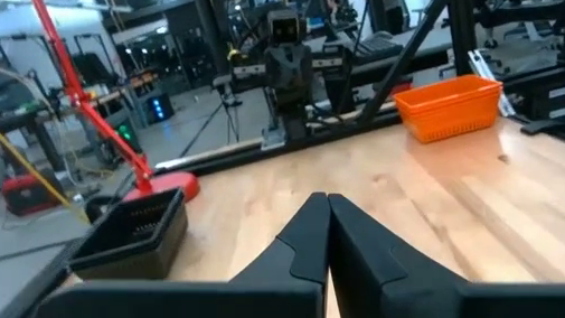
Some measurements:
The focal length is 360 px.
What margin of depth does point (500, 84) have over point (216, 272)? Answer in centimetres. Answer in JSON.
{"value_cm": 12.0}

